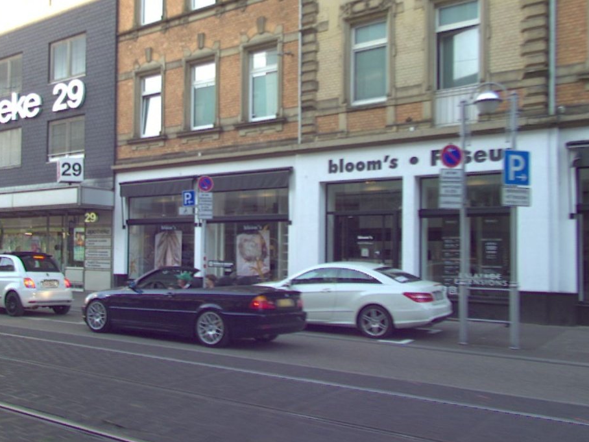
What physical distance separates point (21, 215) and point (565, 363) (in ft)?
68.1

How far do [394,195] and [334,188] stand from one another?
2.29 meters

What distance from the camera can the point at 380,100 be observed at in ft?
56.7

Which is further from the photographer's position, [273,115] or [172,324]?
[273,115]

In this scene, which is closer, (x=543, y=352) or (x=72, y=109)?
(x=543, y=352)

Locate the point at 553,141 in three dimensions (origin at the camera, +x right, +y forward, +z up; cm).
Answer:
(540, 1512, 165)

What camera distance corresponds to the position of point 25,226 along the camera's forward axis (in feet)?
82.8

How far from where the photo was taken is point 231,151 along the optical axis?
19.6 m

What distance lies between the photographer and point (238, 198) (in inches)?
814

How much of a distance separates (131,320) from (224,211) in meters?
10.5

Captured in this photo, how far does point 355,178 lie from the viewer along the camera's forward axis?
17363 millimetres

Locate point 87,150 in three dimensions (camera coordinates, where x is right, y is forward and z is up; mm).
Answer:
(-7522, 22789, 2533)

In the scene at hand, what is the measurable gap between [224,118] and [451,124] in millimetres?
6795

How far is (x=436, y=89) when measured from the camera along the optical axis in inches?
654

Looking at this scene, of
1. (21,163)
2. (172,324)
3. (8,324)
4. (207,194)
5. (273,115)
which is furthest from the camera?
(21,163)

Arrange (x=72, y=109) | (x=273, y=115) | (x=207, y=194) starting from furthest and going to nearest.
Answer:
(x=72, y=109) > (x=273, y=115) > (x=207, y=194)

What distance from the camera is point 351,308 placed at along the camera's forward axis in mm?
12956

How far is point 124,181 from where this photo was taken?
2190 centimetres

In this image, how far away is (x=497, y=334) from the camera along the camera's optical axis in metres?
13.2

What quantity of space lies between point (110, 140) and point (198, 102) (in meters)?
3.81

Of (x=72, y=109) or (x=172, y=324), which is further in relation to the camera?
(x=72, y=109)

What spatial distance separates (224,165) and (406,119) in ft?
18.7

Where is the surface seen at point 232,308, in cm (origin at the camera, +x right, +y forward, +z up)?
(-99, 1015, -133)
